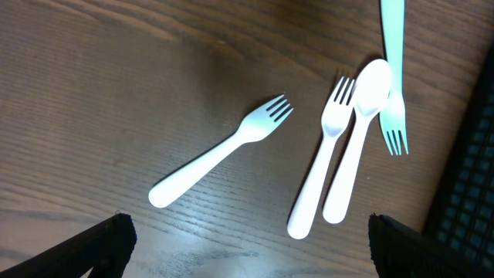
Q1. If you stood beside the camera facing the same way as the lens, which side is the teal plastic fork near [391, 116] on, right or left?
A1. right

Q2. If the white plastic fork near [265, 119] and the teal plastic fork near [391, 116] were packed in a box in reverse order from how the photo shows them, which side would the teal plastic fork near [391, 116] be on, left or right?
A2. left

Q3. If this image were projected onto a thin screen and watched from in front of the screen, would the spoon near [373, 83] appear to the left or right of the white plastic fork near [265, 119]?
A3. right

